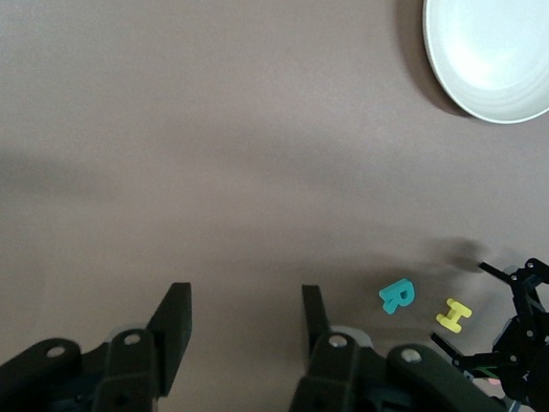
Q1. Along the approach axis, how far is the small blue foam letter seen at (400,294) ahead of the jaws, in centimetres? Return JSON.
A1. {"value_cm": 24.1}

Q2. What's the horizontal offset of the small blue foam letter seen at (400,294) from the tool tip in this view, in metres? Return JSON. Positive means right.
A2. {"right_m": 0.143}

